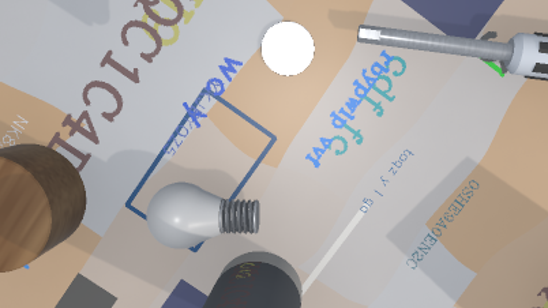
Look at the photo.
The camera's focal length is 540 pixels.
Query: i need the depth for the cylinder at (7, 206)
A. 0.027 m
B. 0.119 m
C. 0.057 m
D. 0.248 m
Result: D. 0.248 m
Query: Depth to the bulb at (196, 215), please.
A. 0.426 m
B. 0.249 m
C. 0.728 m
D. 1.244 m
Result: B. 0.249 m
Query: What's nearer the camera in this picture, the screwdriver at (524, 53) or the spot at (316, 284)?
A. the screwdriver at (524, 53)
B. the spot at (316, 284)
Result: A. the screwdriver at (524, 53)
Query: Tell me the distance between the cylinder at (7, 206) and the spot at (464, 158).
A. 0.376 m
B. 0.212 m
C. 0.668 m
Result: B. 0.212 m
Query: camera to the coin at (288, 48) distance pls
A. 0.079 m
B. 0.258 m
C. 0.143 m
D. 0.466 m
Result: B. 0.258 m
